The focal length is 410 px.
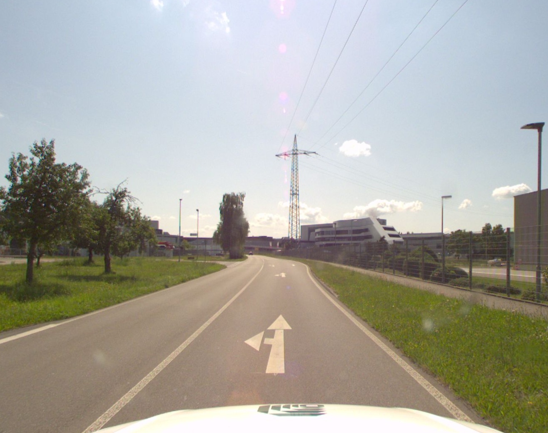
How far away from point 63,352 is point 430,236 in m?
16.5

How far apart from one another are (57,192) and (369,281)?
13.3 metres

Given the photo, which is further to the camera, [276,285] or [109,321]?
[276,285]

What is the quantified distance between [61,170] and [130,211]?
22.8ft

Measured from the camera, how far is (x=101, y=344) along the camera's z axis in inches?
277

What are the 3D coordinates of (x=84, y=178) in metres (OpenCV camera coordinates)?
(-7.52, -1.41, 16.64)

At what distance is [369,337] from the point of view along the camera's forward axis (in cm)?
702

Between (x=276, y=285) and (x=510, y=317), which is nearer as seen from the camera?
(x=510, y=317)

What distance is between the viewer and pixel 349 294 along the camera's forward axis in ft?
42.1

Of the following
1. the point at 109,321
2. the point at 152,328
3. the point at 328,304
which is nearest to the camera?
the point at 152,328

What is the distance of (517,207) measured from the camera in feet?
185

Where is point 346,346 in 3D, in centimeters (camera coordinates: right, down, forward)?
(118, 208, 642)

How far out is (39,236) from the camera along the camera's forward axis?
53.3 feet

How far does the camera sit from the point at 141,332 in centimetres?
799

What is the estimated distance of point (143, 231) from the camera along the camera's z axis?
79.9ft

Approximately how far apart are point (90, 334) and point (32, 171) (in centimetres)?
1146

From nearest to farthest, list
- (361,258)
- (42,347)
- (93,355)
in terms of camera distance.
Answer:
(93,355), (42,347), (361,258)

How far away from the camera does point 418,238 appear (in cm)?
2053

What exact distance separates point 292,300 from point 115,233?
45.2ft

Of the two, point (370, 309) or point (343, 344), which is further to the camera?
point (370, 309)

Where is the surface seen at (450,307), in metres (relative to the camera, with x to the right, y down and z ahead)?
(4.22, 2.16, 9.47)

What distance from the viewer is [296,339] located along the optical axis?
701 cm

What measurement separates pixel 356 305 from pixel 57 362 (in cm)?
715
